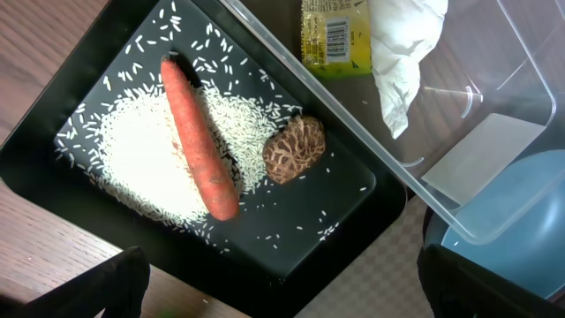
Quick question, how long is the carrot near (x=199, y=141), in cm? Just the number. 13.2
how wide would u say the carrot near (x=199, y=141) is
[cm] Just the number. 2.2
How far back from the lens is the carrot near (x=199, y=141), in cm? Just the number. 22.2
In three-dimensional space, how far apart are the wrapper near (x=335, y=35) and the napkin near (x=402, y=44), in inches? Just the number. 2.3
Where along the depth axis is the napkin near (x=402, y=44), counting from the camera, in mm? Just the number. 226
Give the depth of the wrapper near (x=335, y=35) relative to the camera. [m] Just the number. 0.210
